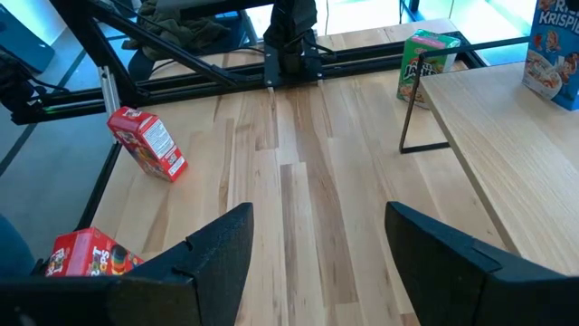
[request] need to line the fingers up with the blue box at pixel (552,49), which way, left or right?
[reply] right
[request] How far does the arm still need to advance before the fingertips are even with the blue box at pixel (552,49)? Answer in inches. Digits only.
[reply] 9.0
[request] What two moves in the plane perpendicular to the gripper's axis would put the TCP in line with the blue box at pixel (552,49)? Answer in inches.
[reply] 10.1 to the right, then 2.4 up
